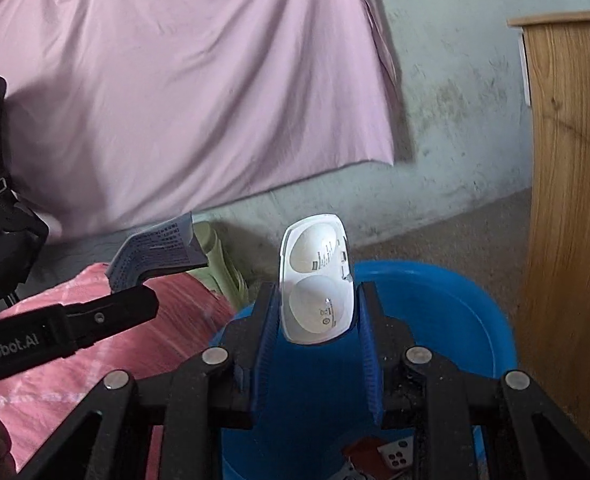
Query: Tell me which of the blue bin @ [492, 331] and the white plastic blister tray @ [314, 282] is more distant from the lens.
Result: the blue bin
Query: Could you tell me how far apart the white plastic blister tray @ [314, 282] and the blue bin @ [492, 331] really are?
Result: 178 mm
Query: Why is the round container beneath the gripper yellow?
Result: The round container beneath the gripper is blue, not yellow.
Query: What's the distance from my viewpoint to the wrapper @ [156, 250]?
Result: 173 mm
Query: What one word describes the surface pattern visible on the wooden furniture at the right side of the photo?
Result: Grain
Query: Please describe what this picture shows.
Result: A black gripper holds a small white plastic item with two rounded hollows above a round, open container, with fabric, a wall and a piece of wooden furniture around it.
